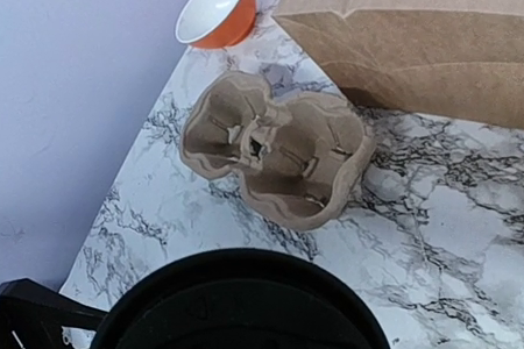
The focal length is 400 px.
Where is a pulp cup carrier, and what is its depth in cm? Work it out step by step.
Pixel: (274, 145)
Edges: (244, 199), (308, 91)
Size in the image = √((308 - 244)² + (199 - 91)²) = 126 px
True size ≈ 9.8 cm
Distance from the camera = focal length · true size / size in the image = 400 · 9.8 / 126 = 31.1 cm
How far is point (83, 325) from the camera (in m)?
0.18
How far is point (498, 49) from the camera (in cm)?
17.1
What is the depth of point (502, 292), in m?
0.20
